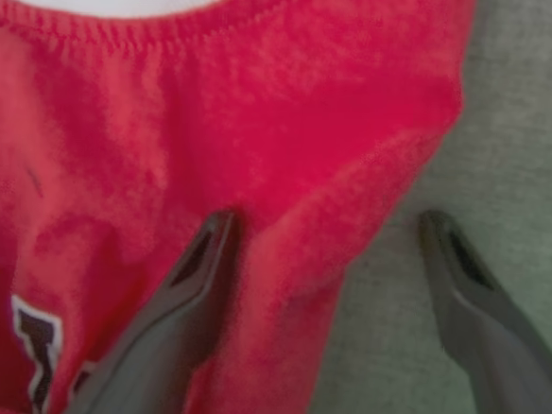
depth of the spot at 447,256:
3.3 inches
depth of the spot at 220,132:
4.1 inches
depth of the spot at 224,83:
4.0 inches
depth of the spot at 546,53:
3.3 inches
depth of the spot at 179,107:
4.3 inches
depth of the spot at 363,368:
4.4 inches
